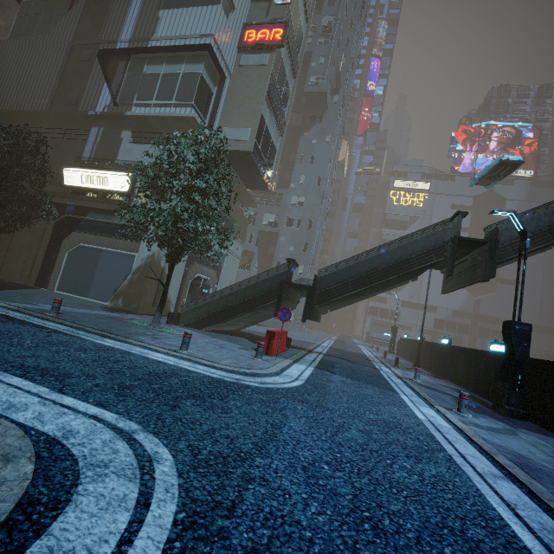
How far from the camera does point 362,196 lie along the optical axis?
74.9 meters

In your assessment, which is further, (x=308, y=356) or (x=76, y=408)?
(x=308, y=356)

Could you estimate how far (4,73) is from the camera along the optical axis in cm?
2197

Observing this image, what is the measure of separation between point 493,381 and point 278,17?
1046 inches

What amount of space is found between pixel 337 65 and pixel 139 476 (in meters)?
48.4

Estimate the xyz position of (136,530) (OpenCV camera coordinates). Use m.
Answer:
(-0.96, 1.72, 1.89)

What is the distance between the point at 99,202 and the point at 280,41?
665 inches

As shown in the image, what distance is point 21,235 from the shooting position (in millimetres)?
18531

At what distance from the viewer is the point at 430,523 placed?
264cm

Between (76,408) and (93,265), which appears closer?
(76,408)

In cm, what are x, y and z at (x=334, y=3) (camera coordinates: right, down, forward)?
(770, -3663, 3703)

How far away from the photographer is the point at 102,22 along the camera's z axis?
20.3 meters

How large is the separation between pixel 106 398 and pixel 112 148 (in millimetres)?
19314

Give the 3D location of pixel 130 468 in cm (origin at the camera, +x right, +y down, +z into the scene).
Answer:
(-132, 173, 249)

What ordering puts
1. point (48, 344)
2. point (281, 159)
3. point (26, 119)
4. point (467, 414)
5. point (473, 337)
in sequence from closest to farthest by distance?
point (48, 344)
point (467, 414)
point (26, 119)
point (281, 159)
point (473, 337)

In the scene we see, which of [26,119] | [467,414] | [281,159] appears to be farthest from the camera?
[281,159]

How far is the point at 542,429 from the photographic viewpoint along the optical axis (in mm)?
7965

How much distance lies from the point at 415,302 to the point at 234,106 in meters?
66.8

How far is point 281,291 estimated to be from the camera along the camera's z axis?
1218 cm

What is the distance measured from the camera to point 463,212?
36.3ft

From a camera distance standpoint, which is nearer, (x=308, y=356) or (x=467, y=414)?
(x=467, y=414)

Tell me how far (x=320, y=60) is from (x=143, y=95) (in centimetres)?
2745

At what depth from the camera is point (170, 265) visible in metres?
12.0
